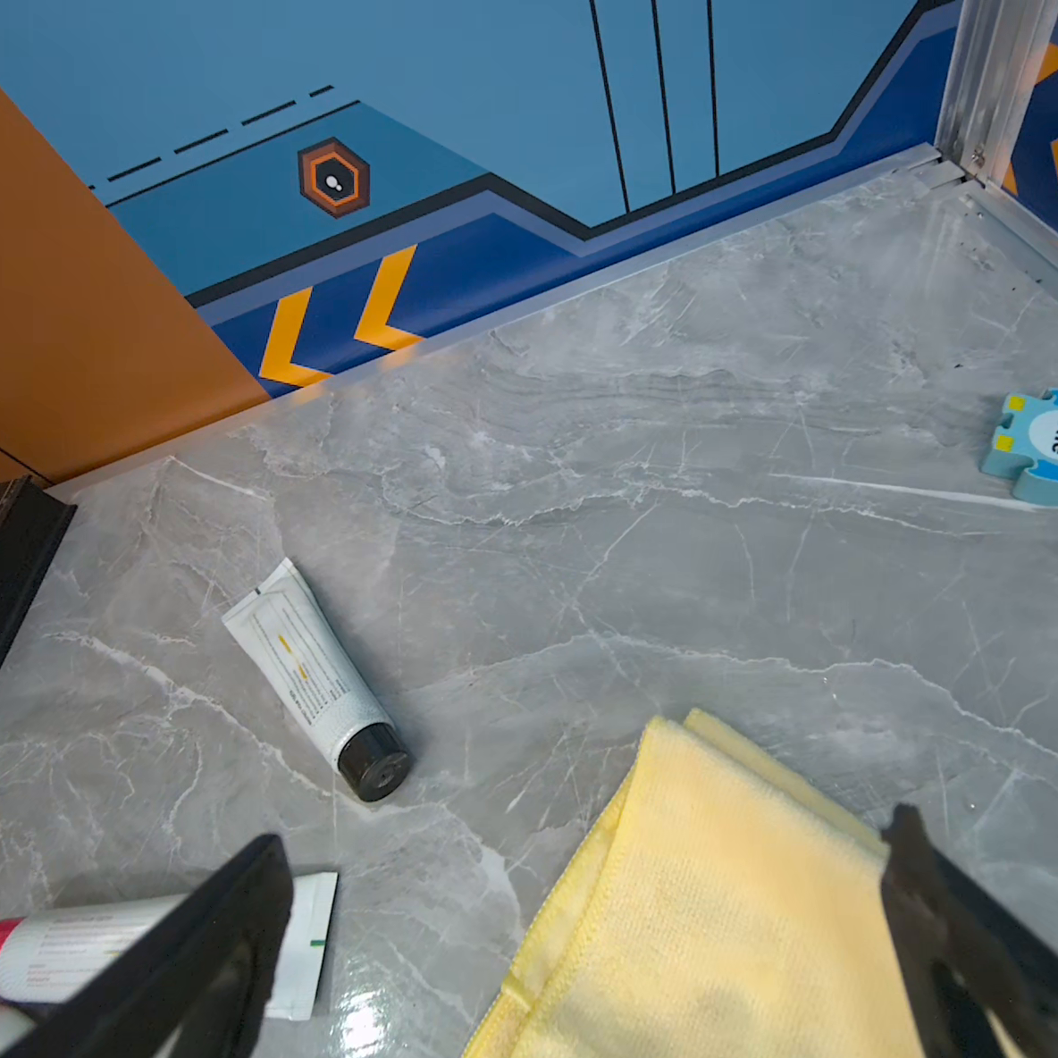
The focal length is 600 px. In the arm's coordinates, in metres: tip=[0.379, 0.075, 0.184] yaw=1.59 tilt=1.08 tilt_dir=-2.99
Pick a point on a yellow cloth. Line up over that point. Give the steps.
Yellow cloth: pixel (709, 951)
Spot straight below the gripper: (693, 923)
Error right in the picture ≈ 0.005 m
Error up in the picture ≈ -0.008 m
Picture right, in the arm's axes = (cos(yaw), sin(yaw)) = (cos(1.59), sin(1.59)) = (-0.019, 1.000)
Picture up, in the arm's axes = (-sin(yaw), cos(yaw)) = (-1.000, -0.019)
Move = error right · picture right + error up · picture up = 0.005 · (-0.019, 1.000) + (-0.008) · (-1.000, -0.019) = (0.008, 0.005) m
New position = tip + move = (0.379, 0.075) + (0.008, 0.005) = (0.387, 0.080) m
Distance to move = √(0.008² + 0.005²) = 0.009 m
Lined up to begin with (within 0.02 m)? 0.009 < 0.02, so yes
